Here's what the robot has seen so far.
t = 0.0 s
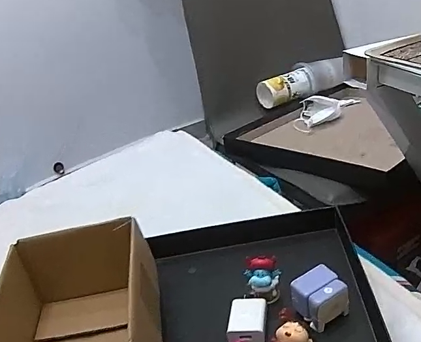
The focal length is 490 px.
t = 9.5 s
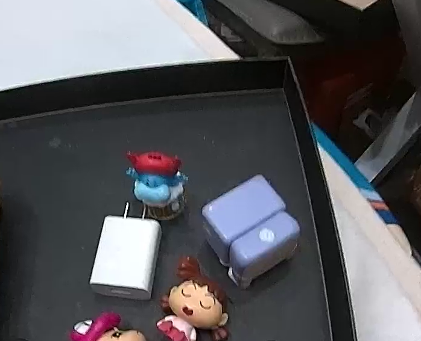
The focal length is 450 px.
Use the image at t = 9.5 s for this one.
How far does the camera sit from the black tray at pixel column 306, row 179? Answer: 315 mm
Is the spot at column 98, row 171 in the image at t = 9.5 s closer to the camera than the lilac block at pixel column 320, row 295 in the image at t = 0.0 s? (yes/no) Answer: Yes
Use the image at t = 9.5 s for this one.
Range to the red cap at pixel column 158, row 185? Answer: 271 mm
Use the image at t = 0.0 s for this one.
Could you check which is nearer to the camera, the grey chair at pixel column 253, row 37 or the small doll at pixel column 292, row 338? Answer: The small doll
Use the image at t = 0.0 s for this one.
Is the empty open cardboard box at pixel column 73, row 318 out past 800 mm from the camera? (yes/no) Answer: No
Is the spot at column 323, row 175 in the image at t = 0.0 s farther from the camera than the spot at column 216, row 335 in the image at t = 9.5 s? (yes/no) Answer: Yes
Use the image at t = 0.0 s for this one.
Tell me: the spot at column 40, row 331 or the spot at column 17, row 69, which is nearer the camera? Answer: The spot at column 40, row 331
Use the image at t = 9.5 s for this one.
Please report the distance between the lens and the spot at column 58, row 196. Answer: 314 mm
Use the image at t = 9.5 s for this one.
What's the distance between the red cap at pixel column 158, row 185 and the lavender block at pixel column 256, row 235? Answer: 67 mm
